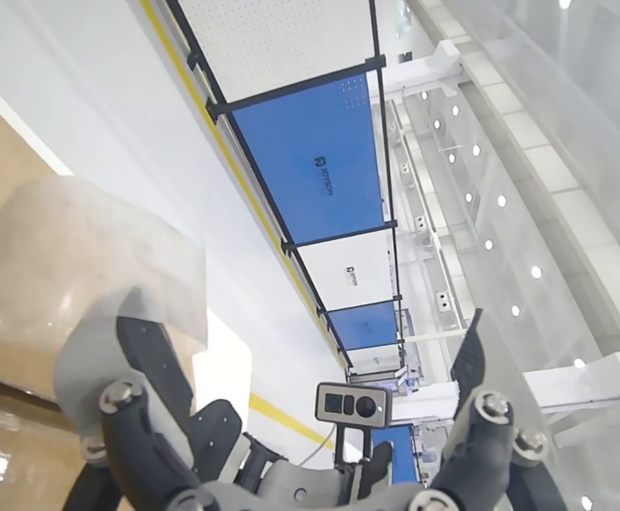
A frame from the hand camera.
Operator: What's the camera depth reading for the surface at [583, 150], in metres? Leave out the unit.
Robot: 5.55
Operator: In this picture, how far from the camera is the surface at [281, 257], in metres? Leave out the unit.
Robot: 3.37
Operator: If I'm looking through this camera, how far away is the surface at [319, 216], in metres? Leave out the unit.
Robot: 3.18
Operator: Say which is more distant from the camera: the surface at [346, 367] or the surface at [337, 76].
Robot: surface at [346, 367]
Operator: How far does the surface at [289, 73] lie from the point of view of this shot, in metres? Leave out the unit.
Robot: 2.20
